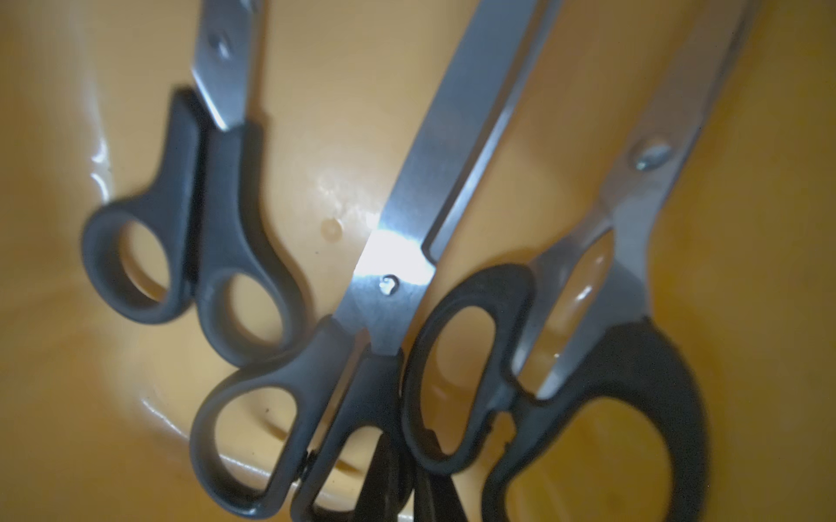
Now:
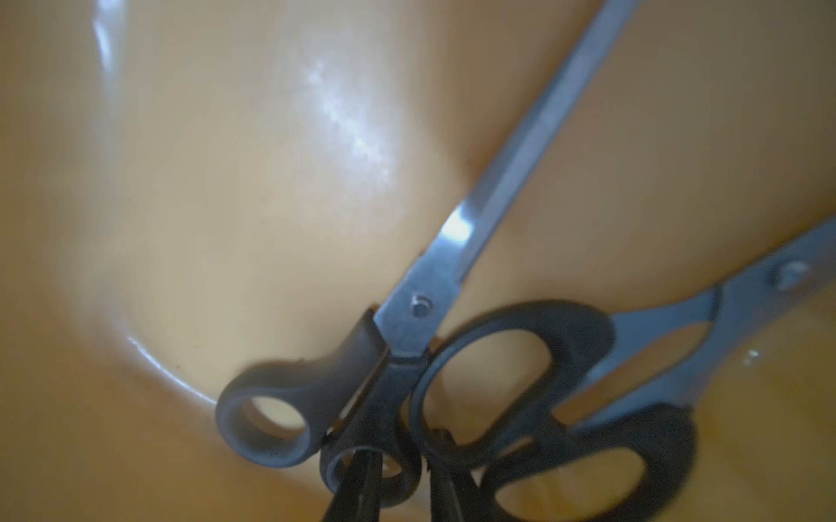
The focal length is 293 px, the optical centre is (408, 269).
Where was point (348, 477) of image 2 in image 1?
on the gripper
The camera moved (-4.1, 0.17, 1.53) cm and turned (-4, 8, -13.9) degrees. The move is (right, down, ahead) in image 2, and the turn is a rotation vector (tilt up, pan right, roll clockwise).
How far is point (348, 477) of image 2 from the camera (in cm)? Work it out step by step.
In image 1: it moves with the camera, so can't triangulate
Depth ≈ 7.2 cm
